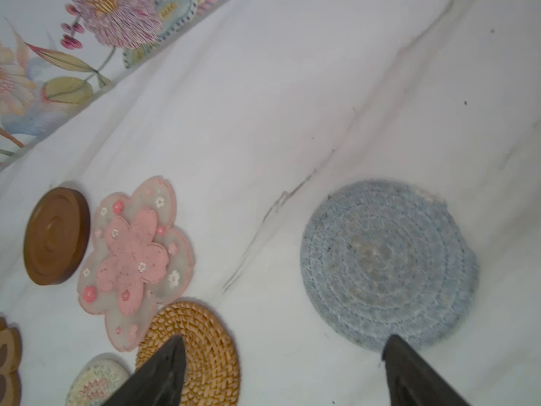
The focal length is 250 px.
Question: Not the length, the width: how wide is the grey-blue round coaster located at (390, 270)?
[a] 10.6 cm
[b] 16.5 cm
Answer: a

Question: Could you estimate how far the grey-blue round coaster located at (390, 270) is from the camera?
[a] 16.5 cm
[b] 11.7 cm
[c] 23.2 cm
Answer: a

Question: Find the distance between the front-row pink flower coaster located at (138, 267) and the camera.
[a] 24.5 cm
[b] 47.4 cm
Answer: a

